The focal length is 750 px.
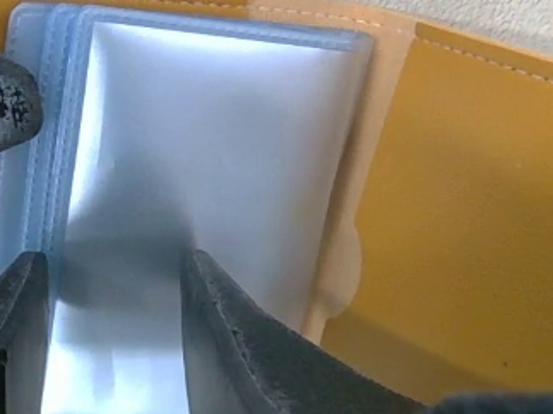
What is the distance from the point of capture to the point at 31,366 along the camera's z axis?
111 mm

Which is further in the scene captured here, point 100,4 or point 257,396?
point 100,4

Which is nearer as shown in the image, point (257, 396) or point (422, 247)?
point (257, 396)

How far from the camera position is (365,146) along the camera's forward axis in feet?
0.490

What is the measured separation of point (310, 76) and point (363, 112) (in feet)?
0.043

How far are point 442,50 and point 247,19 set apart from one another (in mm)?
35

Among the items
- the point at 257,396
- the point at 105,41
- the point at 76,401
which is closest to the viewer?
the point at 257,396

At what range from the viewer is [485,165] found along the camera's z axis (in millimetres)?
141

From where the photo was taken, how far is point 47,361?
138 millimetres

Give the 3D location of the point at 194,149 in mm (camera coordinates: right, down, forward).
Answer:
(-16, -11, 142)

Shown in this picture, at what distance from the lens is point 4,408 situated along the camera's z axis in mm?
83

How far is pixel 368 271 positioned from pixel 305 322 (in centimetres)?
1.8

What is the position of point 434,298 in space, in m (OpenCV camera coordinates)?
(0.029, 0.017, 0.150)

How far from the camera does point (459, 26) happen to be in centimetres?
15.6

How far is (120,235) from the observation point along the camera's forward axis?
14.5 cm

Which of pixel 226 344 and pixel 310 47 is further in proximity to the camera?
pixel 310 47

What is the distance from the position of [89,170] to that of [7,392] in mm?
61

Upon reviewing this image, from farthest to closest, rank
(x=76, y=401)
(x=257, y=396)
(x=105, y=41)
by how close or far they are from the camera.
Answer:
(x=76, y=401) > (x=105, y=41) > (x=257, y=396)

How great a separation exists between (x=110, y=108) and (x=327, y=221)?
1.96 inches

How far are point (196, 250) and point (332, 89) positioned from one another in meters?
0.040

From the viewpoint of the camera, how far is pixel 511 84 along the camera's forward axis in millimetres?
137

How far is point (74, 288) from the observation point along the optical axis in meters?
0.146

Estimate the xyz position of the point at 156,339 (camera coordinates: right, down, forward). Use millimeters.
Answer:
(-25, 28, 154)
